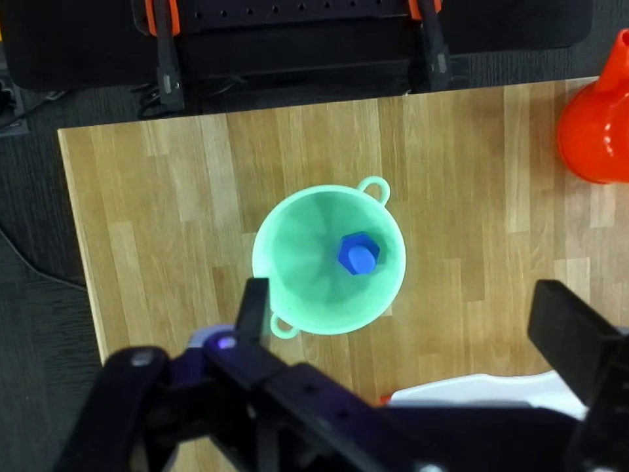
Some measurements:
Tell me: pixel x=591, y=51 or the red teapot seen at x=609, y=132, which is nearer the camera?
=> The red teapot seen at x=609, y=132.
Tell me: pixel x=238, y=330 or pixel x=205, y=248, which is nearer the camera?
=> Pixel x=238, y=330.
How far would I have to move to get from pixel x=190, y=183 to the red teapot seen at x=609, y=132 in a straight line?
=> 42.0cm.
Guess how far pixel x=524, y=281 is from the lens.
=> 55.2cm.
